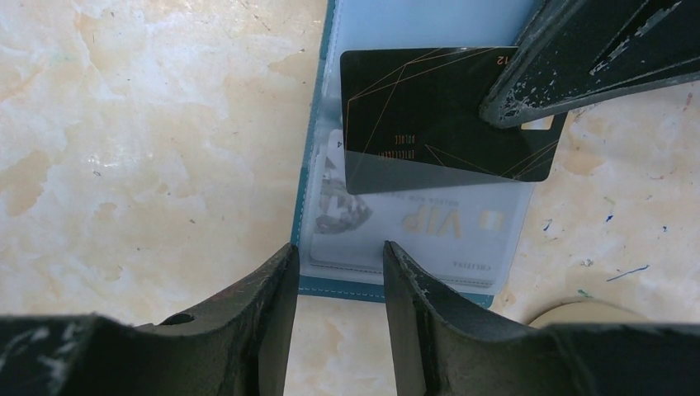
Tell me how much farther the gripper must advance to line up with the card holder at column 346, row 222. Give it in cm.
0.6 cm
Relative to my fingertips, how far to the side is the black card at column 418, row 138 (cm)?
3.1 cm right
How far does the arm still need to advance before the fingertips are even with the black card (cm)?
2.7 cm
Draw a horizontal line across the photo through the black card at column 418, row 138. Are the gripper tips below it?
yes
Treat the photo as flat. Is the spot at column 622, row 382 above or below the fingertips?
below
